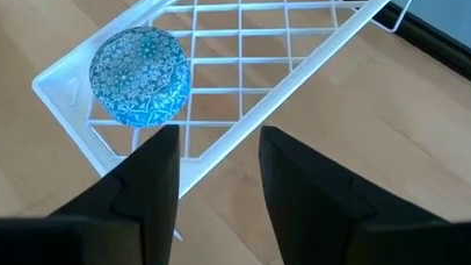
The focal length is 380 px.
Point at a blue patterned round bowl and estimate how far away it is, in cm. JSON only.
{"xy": [140, 77], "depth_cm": 22.9}
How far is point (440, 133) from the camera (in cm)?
37.3
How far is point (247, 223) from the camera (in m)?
0.35
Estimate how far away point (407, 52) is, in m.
0.42
